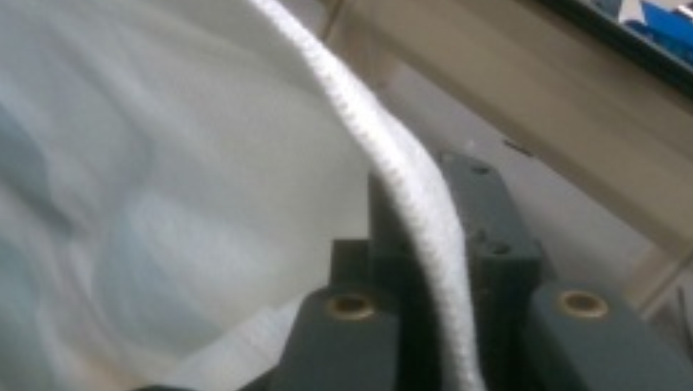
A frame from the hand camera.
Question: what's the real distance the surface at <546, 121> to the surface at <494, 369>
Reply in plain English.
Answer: Somewhere around 1.65 meters.

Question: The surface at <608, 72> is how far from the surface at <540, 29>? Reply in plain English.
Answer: They're about 0.20 meters apart.

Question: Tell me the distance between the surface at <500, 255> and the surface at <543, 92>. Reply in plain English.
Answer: Around 1.63 meters.

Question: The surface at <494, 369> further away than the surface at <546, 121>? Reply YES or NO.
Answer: NO

